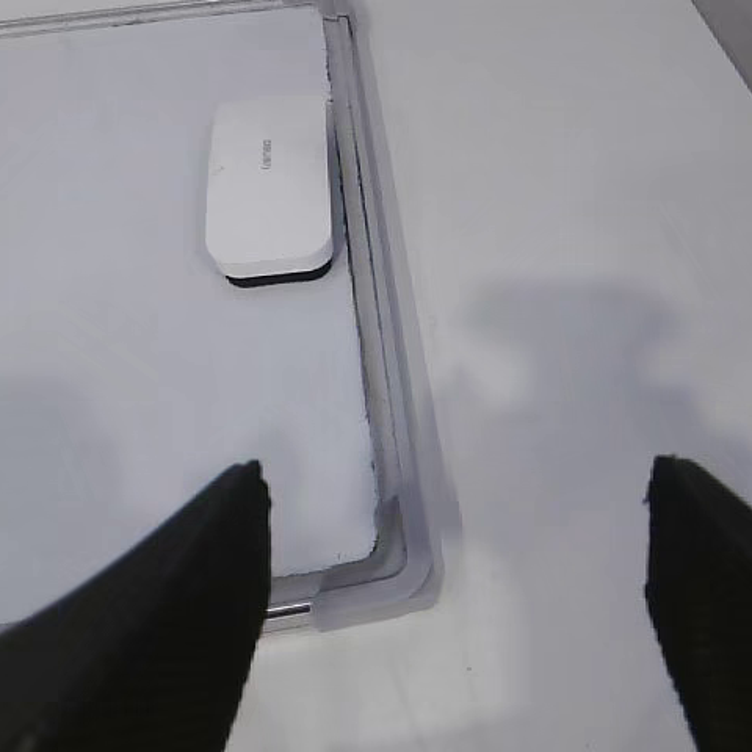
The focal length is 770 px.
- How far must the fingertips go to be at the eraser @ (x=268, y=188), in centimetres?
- 30.6 centimetres
